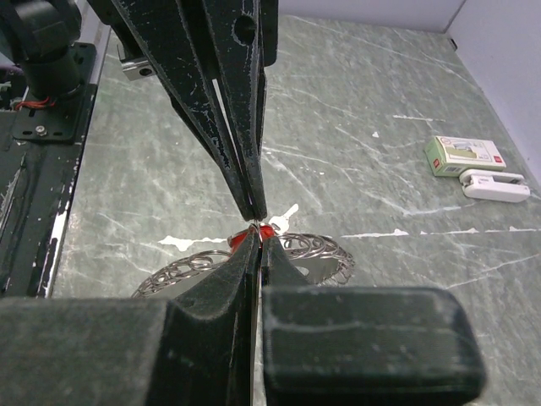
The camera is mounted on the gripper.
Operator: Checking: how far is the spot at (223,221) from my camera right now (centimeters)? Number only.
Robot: 41.7
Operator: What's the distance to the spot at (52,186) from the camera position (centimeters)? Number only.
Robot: 39.8
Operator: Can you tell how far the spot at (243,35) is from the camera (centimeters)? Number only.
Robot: 11.7
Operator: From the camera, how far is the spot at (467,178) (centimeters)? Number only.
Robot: 51.3
